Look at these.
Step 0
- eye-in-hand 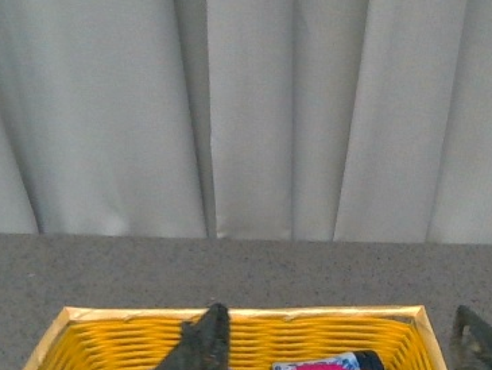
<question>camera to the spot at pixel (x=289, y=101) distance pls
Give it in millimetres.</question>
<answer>478</answer>
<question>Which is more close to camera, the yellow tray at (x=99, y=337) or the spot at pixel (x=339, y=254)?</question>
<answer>yellow tray at (x=99, y=337)</answer>
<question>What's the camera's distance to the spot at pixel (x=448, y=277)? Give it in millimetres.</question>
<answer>515</answer>
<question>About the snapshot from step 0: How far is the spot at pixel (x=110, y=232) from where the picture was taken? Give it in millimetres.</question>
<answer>588</answer>
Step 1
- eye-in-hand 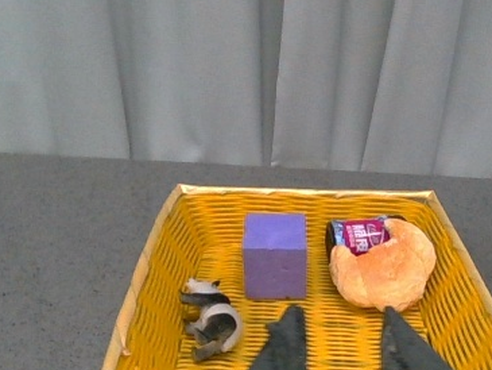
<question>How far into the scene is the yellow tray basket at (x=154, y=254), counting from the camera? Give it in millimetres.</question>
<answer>467</answer>
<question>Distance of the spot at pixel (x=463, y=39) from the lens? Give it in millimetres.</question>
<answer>647</answer>
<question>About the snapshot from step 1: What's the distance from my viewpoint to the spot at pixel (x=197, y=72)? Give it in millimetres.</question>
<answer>688</answer>
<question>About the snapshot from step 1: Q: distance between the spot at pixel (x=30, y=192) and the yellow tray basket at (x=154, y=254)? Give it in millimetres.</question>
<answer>287</answer>
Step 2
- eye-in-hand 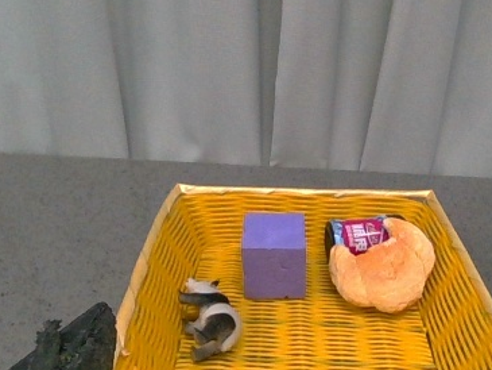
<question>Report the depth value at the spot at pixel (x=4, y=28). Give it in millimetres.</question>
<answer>687</answer>
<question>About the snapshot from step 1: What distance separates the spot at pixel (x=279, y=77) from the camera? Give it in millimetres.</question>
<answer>660</answer>
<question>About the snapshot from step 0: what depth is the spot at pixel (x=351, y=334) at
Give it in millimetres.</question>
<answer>392</answer>
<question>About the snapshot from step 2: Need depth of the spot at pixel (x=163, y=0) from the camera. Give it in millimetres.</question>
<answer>665</answer>
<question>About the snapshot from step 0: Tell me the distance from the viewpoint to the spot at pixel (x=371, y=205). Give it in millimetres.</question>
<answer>533</answer>
